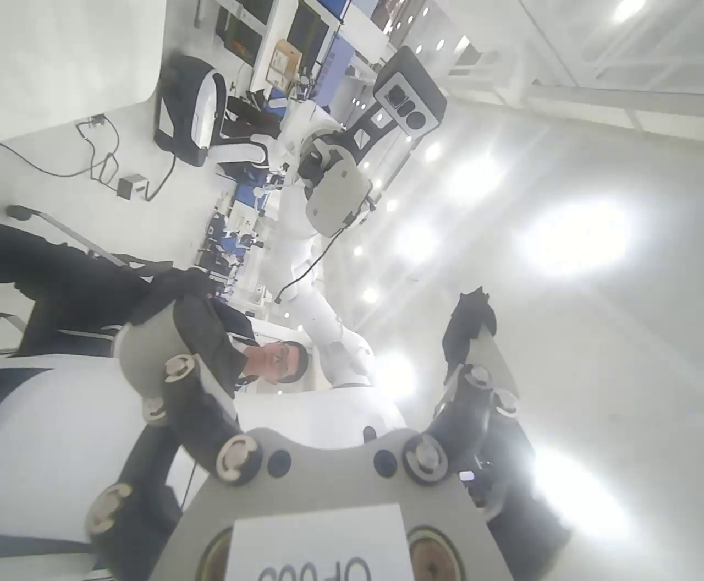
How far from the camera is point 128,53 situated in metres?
0.33

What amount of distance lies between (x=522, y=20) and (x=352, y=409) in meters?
6.05

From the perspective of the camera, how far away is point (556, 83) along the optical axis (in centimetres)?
406.5

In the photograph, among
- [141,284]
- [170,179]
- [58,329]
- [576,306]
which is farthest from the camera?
[576,306]

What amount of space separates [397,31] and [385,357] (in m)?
6.98

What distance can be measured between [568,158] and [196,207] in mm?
5628

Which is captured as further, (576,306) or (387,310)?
(387,310)

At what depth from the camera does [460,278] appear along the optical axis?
4423mm

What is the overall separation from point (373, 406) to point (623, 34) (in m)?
6.16

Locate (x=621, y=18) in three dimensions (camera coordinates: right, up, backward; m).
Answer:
(3.855, 3.685, -3.336)

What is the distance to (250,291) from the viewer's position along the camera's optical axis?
19.256 feet

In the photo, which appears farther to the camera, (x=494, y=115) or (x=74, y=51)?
(x=494, y=115)

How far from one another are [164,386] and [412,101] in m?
0.27

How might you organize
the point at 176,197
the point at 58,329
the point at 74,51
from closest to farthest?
1. the point at 74,51
2. the point at 58,329
3. the point at 176,197

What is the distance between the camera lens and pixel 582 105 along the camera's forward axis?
11.861ft

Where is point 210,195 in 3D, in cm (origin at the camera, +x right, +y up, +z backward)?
(-210.1, 153.4, -401.6)

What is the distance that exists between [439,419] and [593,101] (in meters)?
5.69

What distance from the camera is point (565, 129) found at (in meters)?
3.88

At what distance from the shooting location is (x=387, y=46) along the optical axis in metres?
5.08

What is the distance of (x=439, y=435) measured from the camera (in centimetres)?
6.8

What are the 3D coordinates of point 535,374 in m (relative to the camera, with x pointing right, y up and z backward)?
(2.597, -1.129, -3.236)

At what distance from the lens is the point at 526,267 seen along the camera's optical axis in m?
3.72

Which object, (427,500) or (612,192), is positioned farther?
(612,192)
